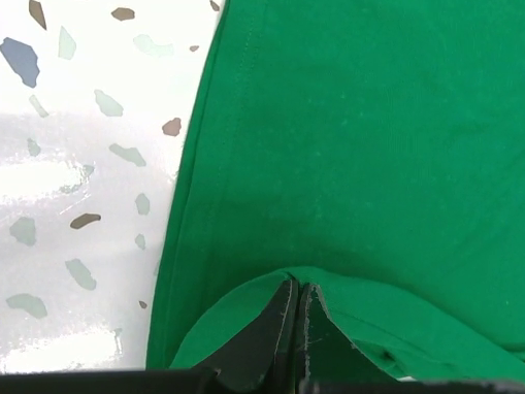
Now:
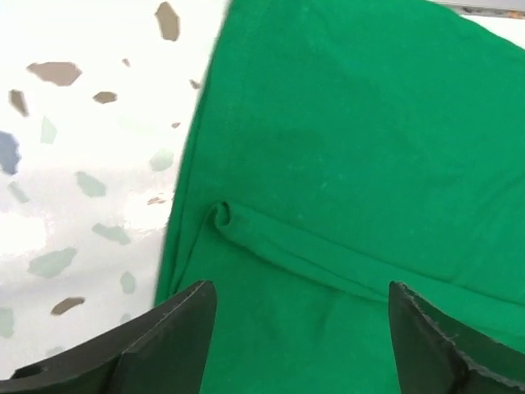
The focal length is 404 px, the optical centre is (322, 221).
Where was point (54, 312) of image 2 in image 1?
[72, 225]
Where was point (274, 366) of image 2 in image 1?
hidden
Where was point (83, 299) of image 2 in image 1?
[99, 216]
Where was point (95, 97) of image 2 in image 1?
[113, 13]
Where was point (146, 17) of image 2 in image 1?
out of view
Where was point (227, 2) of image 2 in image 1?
out of view
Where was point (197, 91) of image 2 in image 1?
[217, 13]
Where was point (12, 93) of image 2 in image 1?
[31, 3]
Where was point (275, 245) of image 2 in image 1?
[290, 180]
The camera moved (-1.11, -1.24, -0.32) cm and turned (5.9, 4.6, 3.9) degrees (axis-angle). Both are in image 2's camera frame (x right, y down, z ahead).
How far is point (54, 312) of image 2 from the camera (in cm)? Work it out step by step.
In image 1: (72, 225)
Lens distortion: small
Corrected for the turn = (72, 225) rotated by (-5.9, -4.6, -3.9) degrees = (25, 288)
Shift in x = 25 − 54 = -29 px
Pixels from centre = 25 − 322 = -297 px
Depth = (focal length × move right − pixels from centre × move ahead) / shift = (404 × (-1.11) − (-297) × (-0.32)) / (-29) = (-448.44 − 95.04) / (-29) = -543.48 / (-29) = 18.7 cm
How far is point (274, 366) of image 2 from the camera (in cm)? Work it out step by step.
In image 1: hidden, so can't triangulate
Estimated depth ≈ 24.7 cm
